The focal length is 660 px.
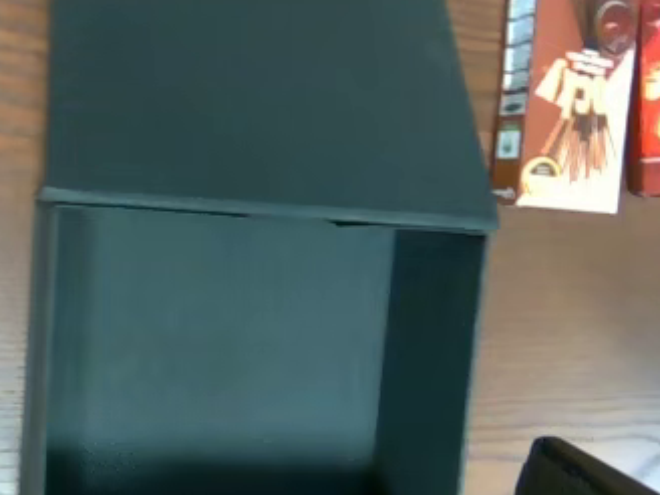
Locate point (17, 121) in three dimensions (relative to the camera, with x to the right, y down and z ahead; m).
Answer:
(-0.146, -0.059, 0.287)

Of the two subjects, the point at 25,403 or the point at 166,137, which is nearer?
the point at 166,137

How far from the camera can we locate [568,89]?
0.40 meters

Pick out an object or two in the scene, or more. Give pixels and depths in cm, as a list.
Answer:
- brown box (564, 77): 39.3 cm

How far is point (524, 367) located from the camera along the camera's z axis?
0.44 meters

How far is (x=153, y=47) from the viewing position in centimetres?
26.2

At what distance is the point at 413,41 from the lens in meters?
0.33

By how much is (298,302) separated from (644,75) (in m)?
0.25

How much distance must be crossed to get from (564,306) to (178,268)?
0.26 m

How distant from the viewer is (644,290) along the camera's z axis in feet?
1.57

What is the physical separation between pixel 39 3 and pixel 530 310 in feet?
1.10

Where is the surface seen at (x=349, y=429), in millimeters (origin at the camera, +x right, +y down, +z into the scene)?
(9, 105, 386)

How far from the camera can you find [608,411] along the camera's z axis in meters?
0.48

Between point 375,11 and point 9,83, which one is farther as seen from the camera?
point 375,11

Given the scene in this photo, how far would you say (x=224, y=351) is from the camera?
34.6 centimetres

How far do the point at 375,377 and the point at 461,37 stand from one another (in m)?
0.20

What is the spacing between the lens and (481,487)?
1.429ft

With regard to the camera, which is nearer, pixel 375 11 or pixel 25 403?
pixel 25 403
